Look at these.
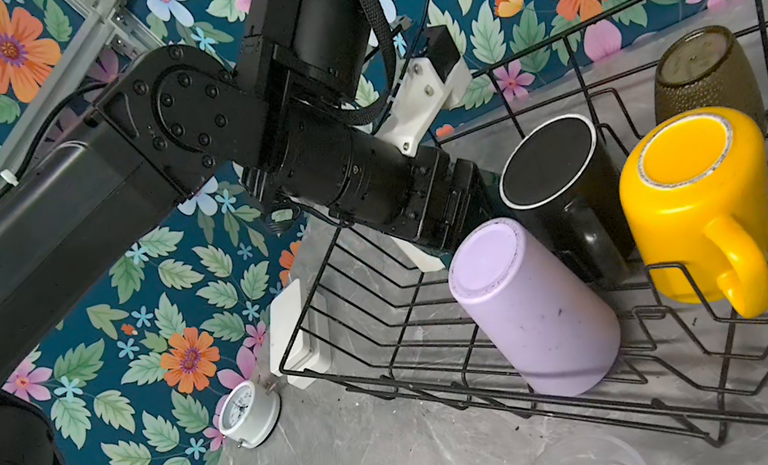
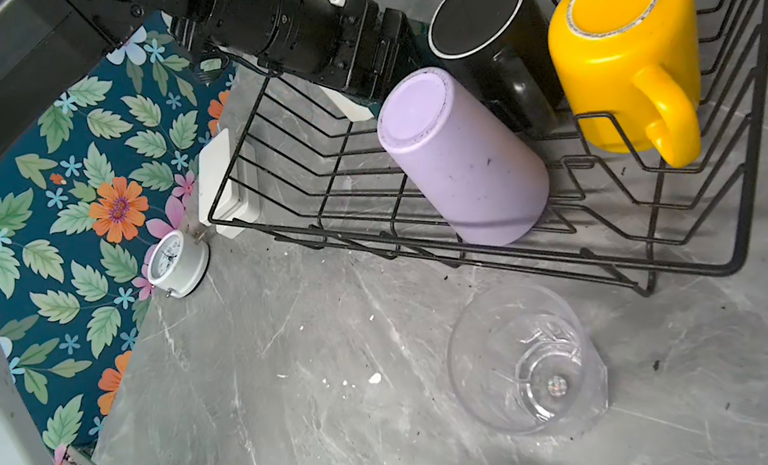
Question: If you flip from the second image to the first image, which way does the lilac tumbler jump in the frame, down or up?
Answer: down

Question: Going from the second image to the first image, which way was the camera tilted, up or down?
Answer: up

